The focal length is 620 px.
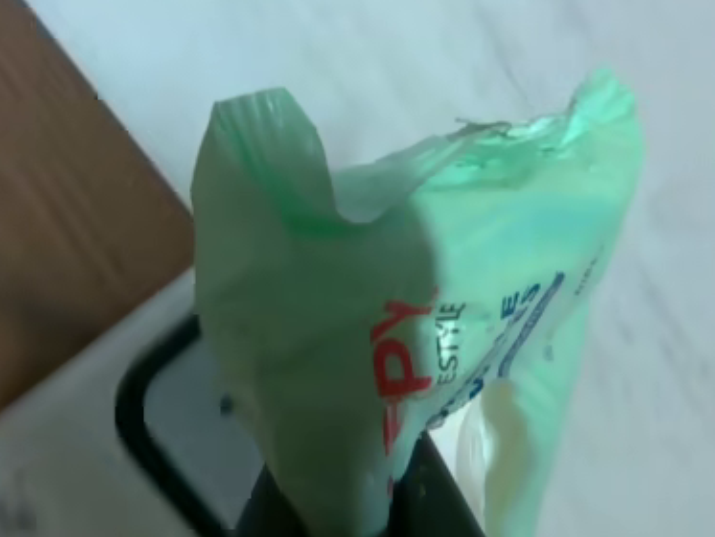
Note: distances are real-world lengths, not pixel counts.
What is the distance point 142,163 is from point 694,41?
0.198 meters

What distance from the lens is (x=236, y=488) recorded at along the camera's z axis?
0.139 m

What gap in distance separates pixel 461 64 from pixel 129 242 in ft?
0.441

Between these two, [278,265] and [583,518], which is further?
[583,518]

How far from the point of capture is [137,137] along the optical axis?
240 millimetres

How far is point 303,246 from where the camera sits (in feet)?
0.249

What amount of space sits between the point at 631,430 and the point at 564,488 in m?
0.042

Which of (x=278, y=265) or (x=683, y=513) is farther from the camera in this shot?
(x=683, y=513)

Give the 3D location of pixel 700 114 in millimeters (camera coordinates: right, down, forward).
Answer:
(100, -45, 182)

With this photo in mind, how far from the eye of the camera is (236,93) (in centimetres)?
21.9

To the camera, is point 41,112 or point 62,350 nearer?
point 62,350

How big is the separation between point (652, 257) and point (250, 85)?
0.486ft

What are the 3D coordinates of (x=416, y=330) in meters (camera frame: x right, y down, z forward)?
(0.007, 0.008, 0.079)

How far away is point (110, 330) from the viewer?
20.6 centimetres

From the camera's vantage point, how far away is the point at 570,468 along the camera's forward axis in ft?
0.850

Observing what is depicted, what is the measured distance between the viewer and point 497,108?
19.7 cm

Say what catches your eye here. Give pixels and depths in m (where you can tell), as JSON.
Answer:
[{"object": "white scanner", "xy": [58, 472]}, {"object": "pale green packet", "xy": [382, 280], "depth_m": 0.078}]

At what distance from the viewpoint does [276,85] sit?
214 mm
